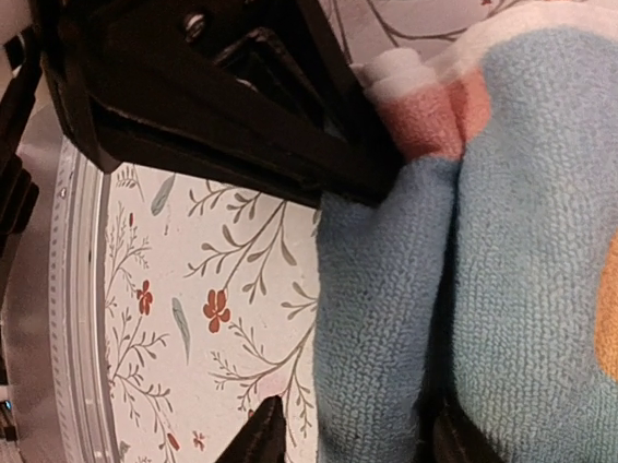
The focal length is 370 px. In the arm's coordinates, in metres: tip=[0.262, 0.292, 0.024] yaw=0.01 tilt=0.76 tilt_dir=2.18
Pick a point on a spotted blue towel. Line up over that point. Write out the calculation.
Spotted blue towel: pixel (569, 101)
Where the gripper would land: (355, 412)
Gap right in the picture ≈ 0.061 m
Gap up in the picture ≈ 0.074 m
Picture right, in the arm's axes = (cos(yaw), sin(yaw)) = (cos(0.01), sin(0.01)) = (1.000, 0.010)
Picture up, in the arm's axes = (-sin(yaw), cos(yaw)) = (-0.010, 1.000)
Move = gap right × picture right + gap up × picture up = 0.061 × (1.000, 0.010) + 0.074 × (-0.010, 1.000) = (0.060, 0.075) m
New position = tip + move = (0.262, 0.292) + (0.060, 0.075) = (0.322, 0.367) m
Distance to move = √(0.060² + 0.075²) = 0.096 m
Lined up to begin with (within 0.02 m)? 0.096 ≥ 0.02, so no
